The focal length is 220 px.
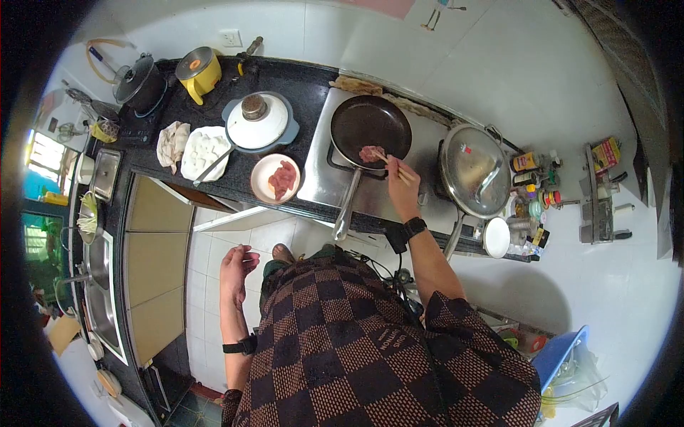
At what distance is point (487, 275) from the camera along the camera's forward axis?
1213 millimetres

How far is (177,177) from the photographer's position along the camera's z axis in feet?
1.980

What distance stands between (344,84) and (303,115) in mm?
196

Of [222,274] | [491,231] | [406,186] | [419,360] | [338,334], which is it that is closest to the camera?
[419,360]

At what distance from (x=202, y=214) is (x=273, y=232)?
52.3 cm

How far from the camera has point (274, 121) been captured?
56.9cm

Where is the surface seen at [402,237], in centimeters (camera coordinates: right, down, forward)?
(10.2, 5.9, 48.3)

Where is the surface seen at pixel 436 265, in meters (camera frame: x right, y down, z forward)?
(0.173, 0.116, 0.444)

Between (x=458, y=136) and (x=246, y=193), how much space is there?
0.718 metres

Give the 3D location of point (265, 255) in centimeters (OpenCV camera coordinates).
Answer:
(-58.7, 27.7, 130.0)

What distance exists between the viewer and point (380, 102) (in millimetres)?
667

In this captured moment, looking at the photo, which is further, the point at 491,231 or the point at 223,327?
the point at 491,231

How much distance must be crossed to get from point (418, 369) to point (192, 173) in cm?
82.9

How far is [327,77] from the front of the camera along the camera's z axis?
2.400ft

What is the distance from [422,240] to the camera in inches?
18.76

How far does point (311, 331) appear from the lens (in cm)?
27.5

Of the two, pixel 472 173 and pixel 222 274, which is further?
pixel 472 173

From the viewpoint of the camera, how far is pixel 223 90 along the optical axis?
656 mm

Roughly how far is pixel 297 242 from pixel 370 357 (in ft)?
4.034

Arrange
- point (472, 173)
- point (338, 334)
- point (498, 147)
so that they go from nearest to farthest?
point (338, 334) < point (472, 173) < point (498, 147)

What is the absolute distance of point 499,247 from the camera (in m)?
0.835

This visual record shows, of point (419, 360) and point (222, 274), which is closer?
point (419, 360)

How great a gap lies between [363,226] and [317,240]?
76.6cm
